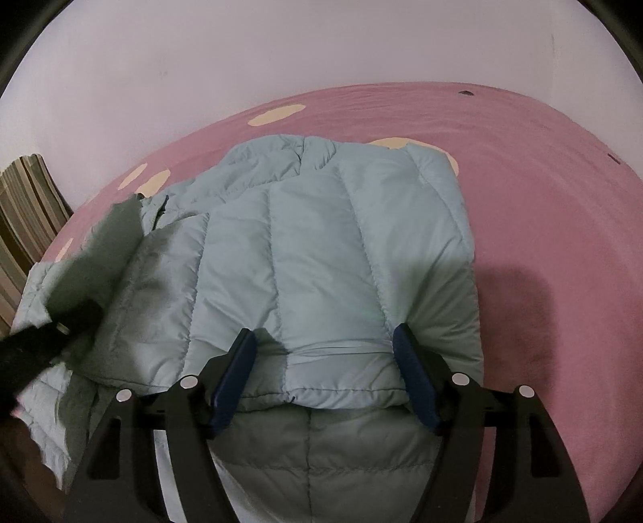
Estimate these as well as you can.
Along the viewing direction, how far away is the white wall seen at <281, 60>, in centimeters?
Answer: 40.2 cm
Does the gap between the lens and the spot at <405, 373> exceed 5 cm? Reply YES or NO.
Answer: YES
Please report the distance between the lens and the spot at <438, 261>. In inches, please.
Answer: 4.4 in
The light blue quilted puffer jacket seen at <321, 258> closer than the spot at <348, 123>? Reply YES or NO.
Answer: YES
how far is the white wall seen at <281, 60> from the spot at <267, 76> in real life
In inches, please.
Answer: 2.1 in
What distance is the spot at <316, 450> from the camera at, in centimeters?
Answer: 8.0 cm
